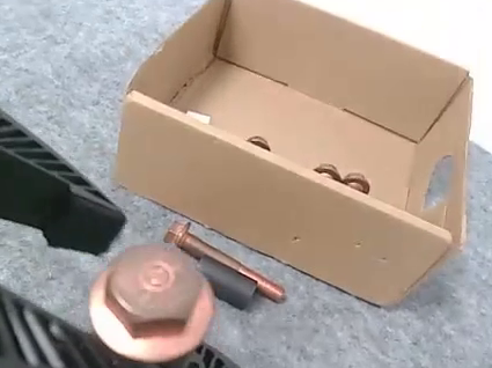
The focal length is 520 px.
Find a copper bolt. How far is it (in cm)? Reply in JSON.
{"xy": [178, 234], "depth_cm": 29.6}
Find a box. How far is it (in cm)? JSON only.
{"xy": [273, 67], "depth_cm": 43.0}
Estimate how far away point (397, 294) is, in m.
0.299
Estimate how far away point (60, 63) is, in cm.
39.5
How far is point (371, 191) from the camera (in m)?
0.375
